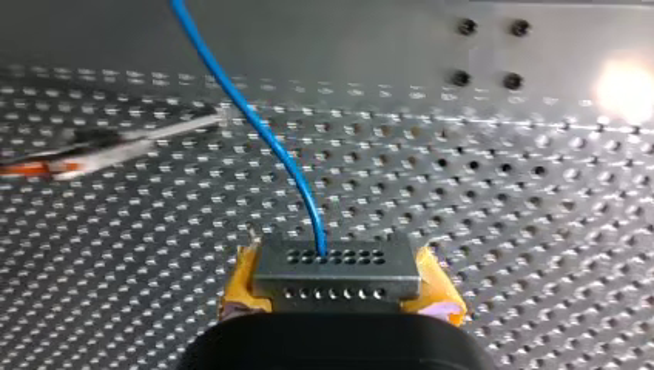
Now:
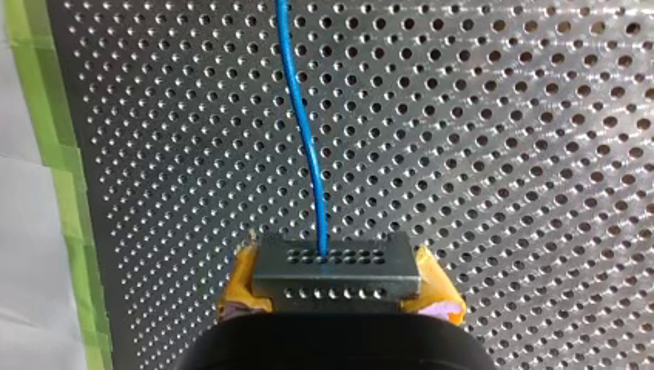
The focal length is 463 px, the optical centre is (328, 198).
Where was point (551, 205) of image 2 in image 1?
hidden
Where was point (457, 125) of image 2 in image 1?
hidden
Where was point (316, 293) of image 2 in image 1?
moved
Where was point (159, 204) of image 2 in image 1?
out of view
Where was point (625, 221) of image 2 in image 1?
hidden
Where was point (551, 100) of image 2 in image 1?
hidden
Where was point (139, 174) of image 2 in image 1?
out of view
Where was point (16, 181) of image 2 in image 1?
out of view
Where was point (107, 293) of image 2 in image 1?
out of view
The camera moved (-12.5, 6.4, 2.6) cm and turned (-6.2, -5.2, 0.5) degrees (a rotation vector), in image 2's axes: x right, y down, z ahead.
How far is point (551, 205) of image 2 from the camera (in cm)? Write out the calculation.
Same point in image 1: hidden, so can't triangulate
Depth by eye ≈ 34.7 cm
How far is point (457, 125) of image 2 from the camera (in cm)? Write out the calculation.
Same point in image 1: hidden, so can't triangulate
Depth by eye ≈ 34.4 cm
